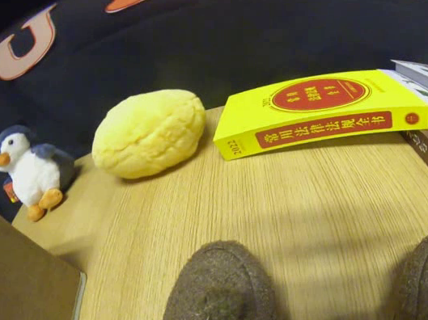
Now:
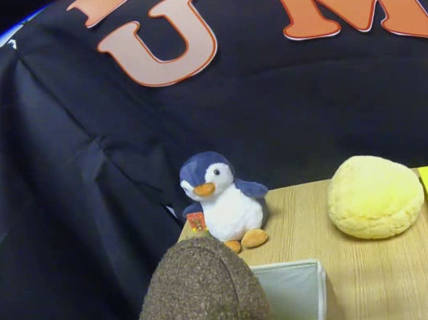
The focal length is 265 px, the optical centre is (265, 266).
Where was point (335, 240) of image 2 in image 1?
[114, 186]
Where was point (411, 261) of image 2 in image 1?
[177, 196]
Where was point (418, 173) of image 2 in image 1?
[230, 101]
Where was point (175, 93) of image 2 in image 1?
[27, 80]
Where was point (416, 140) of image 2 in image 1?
[241, 70]
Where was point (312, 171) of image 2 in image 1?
hidden
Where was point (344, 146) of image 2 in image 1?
hidden
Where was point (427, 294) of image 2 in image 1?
[181, 235]
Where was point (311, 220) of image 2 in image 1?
[102, 172]
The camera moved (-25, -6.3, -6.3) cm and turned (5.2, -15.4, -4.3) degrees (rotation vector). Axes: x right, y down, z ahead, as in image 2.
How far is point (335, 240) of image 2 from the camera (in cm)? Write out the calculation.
In image 1: (114, 186)
Lens distortion: too large to triangulate
Estimated depth ≈ 46.5 cm
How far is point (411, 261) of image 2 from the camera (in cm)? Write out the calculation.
In image 1: (177, 196)
Lens distortion: too large to triangulate
Estimated depth ≈ 38.0 cm
